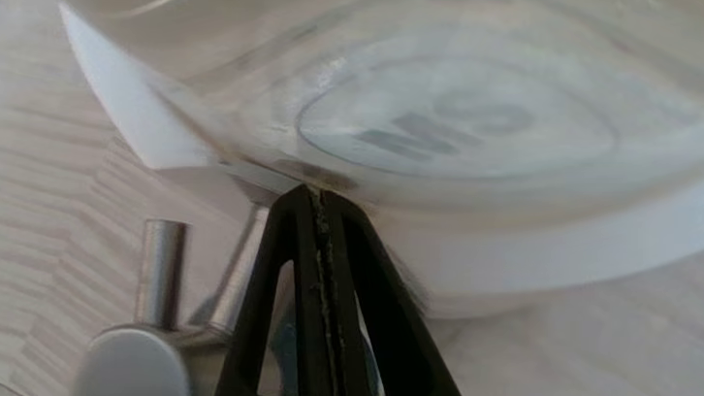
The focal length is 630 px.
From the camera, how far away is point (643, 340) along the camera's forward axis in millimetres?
348

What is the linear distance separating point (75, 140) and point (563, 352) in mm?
326

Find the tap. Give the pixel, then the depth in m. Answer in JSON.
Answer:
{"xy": [139, 378], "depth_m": 0.131}

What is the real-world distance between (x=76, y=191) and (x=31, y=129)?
58mm

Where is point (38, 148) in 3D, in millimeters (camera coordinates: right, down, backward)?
(-215, -34, -401)

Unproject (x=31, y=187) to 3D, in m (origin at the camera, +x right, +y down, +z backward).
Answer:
(-0.218, -0.008, -0.396)

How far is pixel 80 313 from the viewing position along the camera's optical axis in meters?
0.38

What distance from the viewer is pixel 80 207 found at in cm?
39.0

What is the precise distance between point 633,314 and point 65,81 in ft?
1.23

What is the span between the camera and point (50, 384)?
0.37 meters

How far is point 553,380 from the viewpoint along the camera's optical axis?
34.8 centimetres

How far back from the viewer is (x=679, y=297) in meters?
0.35

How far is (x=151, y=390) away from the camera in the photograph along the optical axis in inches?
5.11

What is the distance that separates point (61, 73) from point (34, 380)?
20.8 centimetres

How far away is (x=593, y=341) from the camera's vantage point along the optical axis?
35.0 cm
